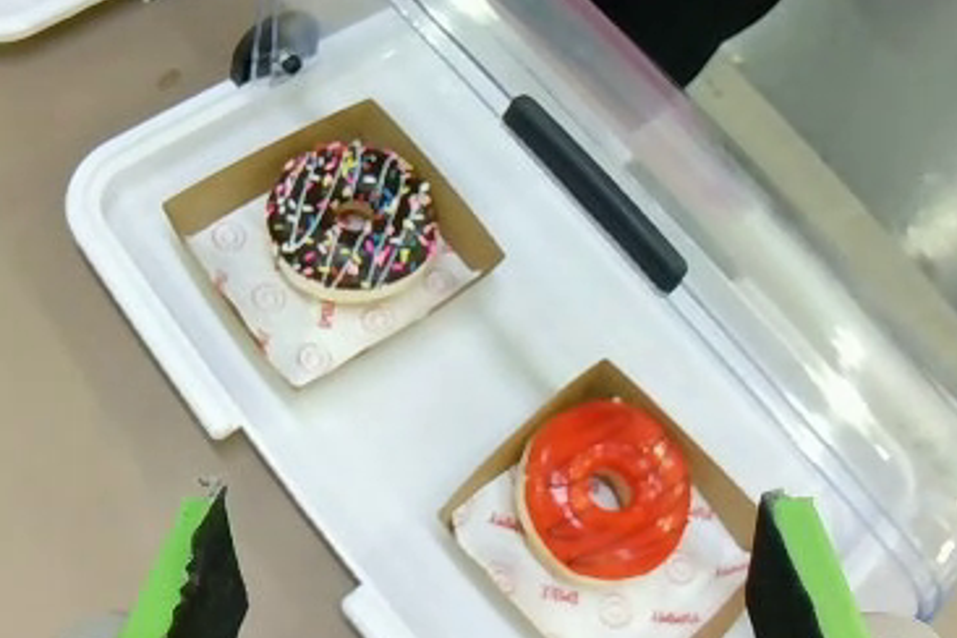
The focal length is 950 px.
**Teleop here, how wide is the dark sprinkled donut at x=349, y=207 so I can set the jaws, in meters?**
Maybe 0.090 m.

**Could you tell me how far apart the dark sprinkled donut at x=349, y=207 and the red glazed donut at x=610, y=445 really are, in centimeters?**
It comes to 18.6 cm.

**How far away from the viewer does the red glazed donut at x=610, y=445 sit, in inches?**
Its depth is about 18.6 in.

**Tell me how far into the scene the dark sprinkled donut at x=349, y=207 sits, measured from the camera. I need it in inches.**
Roughly 19.9 in.

